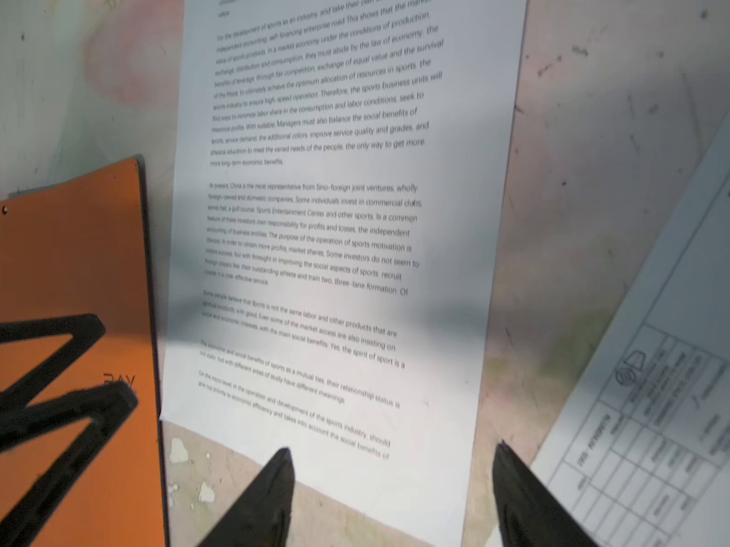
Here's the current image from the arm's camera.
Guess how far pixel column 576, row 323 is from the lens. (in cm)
Maybe 11.0 centimetres.
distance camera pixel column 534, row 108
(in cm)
Somewhere near 11.8 centimetres.
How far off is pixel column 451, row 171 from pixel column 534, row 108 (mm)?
37 millimetres or so.
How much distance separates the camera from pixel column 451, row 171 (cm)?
About 13.2 centimetres from the camera.
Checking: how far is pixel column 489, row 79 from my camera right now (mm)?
It's 126 millimetres away.
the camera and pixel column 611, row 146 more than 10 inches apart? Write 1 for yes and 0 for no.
0
